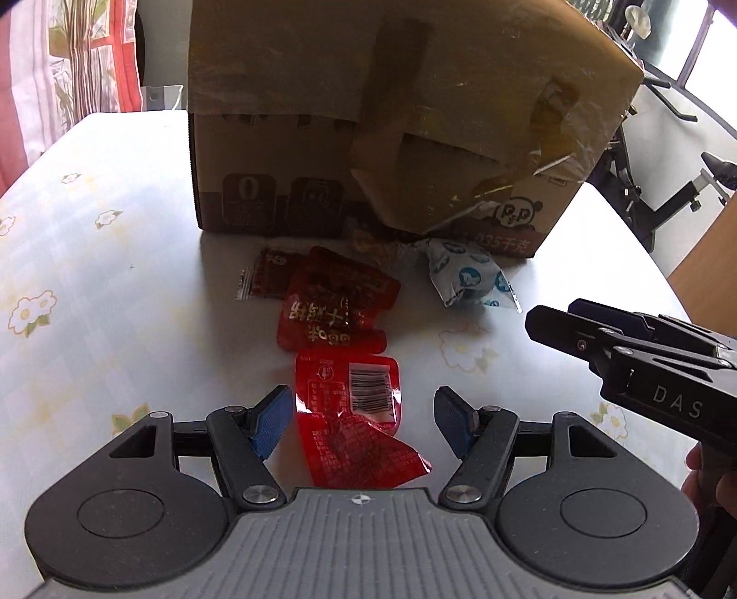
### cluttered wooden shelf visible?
no

### Point to a floral cloth.
(92, 277)

